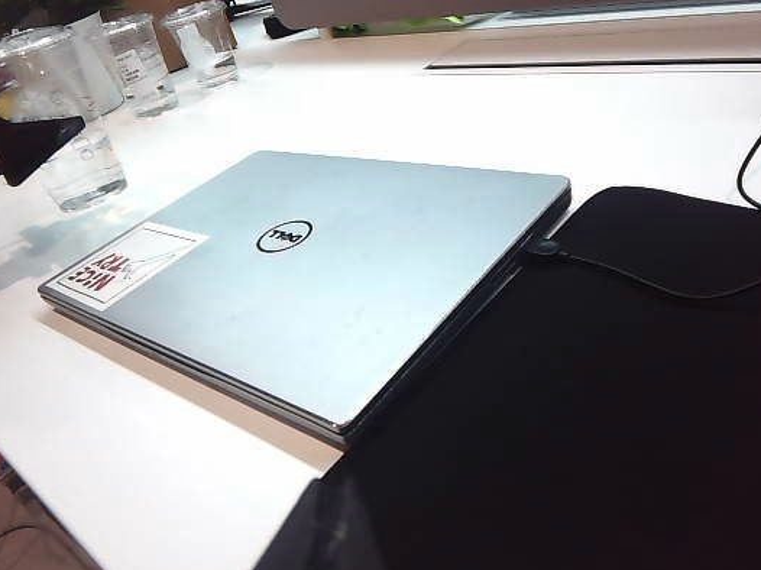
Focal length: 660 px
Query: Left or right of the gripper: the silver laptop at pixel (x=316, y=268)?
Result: Left.
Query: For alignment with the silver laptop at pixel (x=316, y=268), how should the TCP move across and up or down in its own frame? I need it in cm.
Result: Left: 4.6 cm, down: 13.8 cm.
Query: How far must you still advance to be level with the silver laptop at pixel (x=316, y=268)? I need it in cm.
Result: 27.4 cm.
